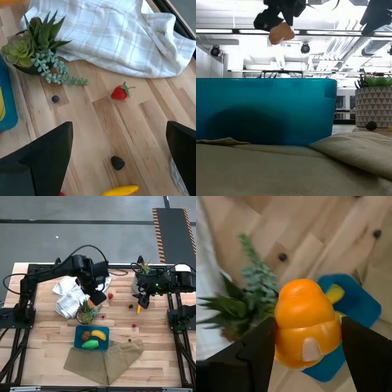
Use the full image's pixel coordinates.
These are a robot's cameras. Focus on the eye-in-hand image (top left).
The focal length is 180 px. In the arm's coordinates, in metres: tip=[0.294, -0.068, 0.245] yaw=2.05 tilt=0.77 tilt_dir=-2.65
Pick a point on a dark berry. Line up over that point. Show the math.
Dark berry: pixel (117, 162)
Where the gripper would land: (111, 160)
Offset right in the picture: about 0.010 m
Offset up in the picture: about -0.005 m
Picture right, in the arm's axes = (cos(yaw), sin(yaw)) = (cos(2.05), sin(2.05)) = (-0.461, 0.887)
Picture up, in the arm's axes = (-sin(yaw), cos(yaw)) = (-0.887, -0.461)
Move = offset right * picture right + offset up * picture up = 0.010 * (-0.461, 0.887) + (-0.005) * (-0.887, -0.461) = (0.000, 0.011) m
Target = tip + move = (0.294, -0.068) + (0.000, 0.011) = (0.294, -0.057) m
Length of the move = sqrt(0.000^2 + 0.011^2) = 0.011 m
Lined up already (within 0.02 m)? 0.011 < 0.02, so yes
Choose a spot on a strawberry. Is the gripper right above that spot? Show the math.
Strawberry: pixel (118, 92)
Where the gripper would land: (111, 160)
Offset right in the picture: about 0.015 m
Offset up in the picture: about 0.133 m
Picture right, in the arm's axes = (cos(yaw), sin(yaw)) = (cos(2.05), sin(2.05)) = (-0.461, 0.887)
Picture up, in the arm's axes = (-sin(yaw), cos(yaw)) = (-0.887, -0.461)
Move = offset right * picture right + offset up * picture up = 0.015 * (-0.461, 0.887) + 0.133 * (-0.887, -0.461) = (-0.125, -0.048) m
Target = tip + move = (0.294, -0.068) + (-0.125, -0.048) = (0.169, -0.116) m
Length of the move = sqrt((-0.125)^2 + (-0.048)^2) = 0.134 m
Lined up (within 0.02 m)? 0.134 >= 0.02, so no
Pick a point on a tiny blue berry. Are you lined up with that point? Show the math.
Tiny blue berry: pixel (54, 99)
Where the gripper would land: (111, 160)
Offset right in the picture: about -0.122 m
Offset up in the picture: about 0.121 m
Picture right, in the arm's axes = (cos(yaw), sin(yaw)) = (cos(2.05), sin(2.05)) = (-0.461, 0.887)
Picture up, in the arm's axes = (-sin(yaw), cos(yaw)) = (-0.887, -0.461)
Move = offset right * picture right + offset up * picture up = -0.122 * (-0.461, 0.887) + 0.121 * (-0.887, -0.461) = (-0.051, -0.164) m
Target = tip + move = (0.294, -0.068) + (-0.051, -0.164) = (0.243, -0.232) m
Length of the move = sqrt((-0.051)^2 + (-0.164)^2) = 0.172 m
Lined up (within 0.02 m)? 0.172 >= 0.02, so no
